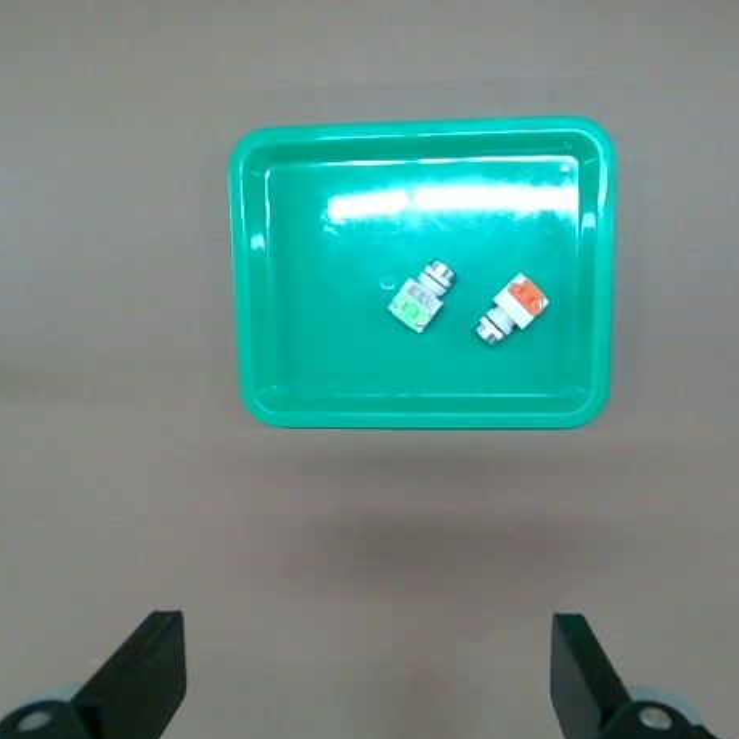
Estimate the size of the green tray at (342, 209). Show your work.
Physical span ≈ 32.8 cm
Edge pixels: (233, 273), (611, 273)
Span in pixels = 611 - 233 = 378 px
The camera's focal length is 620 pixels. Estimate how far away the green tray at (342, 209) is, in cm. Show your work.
Depth = focal length * physical span / span in pixels = 620 * 32.8 / 378 = 53.8 cm
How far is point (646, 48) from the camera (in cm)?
52.2
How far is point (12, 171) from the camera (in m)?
0.585
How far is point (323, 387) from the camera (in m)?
0.591
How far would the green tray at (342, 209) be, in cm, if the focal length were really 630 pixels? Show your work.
Depth = focal length * physical span / span in pixels = 630 * 32.8 / 378 = 54.7 cm
